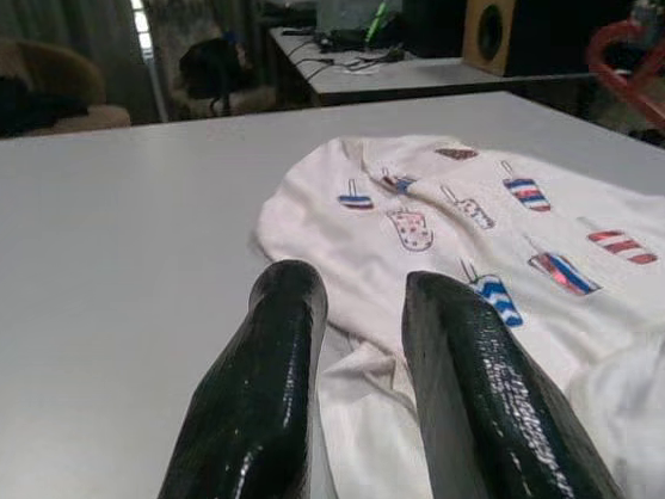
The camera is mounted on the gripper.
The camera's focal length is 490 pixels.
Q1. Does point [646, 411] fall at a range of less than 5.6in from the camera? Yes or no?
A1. no

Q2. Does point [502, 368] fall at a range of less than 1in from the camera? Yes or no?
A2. no

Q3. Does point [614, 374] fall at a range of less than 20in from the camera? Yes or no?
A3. yes

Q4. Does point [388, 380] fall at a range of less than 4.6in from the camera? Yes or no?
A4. no

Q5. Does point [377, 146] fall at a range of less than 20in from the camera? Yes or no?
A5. no

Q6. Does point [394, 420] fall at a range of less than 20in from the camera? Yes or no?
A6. yes

